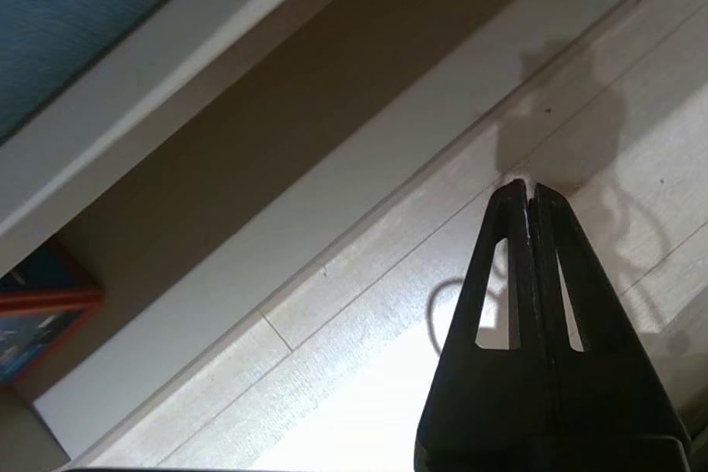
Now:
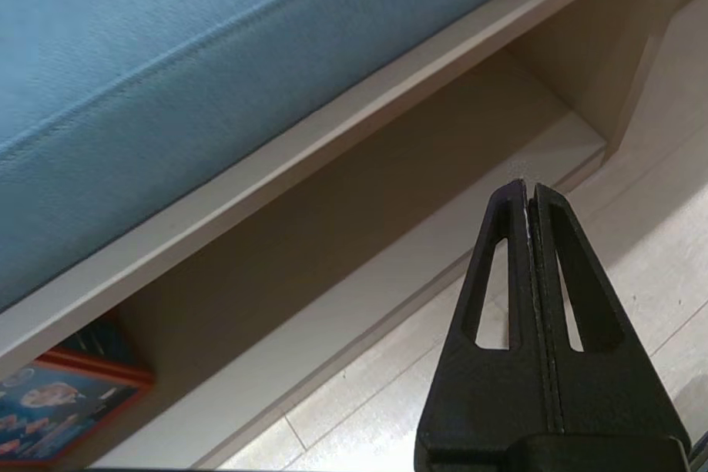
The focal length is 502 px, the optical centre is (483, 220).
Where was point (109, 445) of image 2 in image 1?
[67, 366]
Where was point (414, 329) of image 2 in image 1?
[399, 222]
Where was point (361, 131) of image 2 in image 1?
[248, 53]
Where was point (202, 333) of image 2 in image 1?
[147, 239]
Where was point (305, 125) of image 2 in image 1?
[135, 51]
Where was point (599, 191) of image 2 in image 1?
[630, 41]
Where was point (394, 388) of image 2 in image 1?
[382, 287]
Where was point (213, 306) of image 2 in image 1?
[154, 207]
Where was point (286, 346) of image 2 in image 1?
[249, 254]
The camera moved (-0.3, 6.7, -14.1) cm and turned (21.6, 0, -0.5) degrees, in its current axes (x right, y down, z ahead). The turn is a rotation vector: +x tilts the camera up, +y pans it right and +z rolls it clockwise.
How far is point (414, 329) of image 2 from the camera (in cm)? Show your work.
Match in image 1: (399, 222)
Lens distortion: small
Without the rotation = (399, 222) rotated by (-21.6, 0, 0.5) degrees = (392, 420)
Shift in y = 420 - 329 = 91 px
Pixels from centre = 420 - 220 = 200 px
Depth = (focal length · move down - pixels from centre · move ahead) / shift = (502 · 6.7 - 200 · (-14.1)) / 91 = (3363.4 - (-2820)) / 91 = 6183.4 / 91 = 67.9 cm
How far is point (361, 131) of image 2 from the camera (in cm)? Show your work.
Match in image 1: (248, 53)
Lens distortion: small
Without the rotation = (248, 53) rotated by (-21.6, 0, 0.5) degrees = (260, 246)
Shift in y = 246 - 131 = 115 px
Pixels from centre = 246 - 220 = 26 px
Depth = (focal length · move down - pixels from centre · move ahead) / shift = (502 · 6.7 - 26 · (-14.1)) / 115 = (3363.4 - (-366.6)) / 115 = 3730 / 115 = 32.4 cm
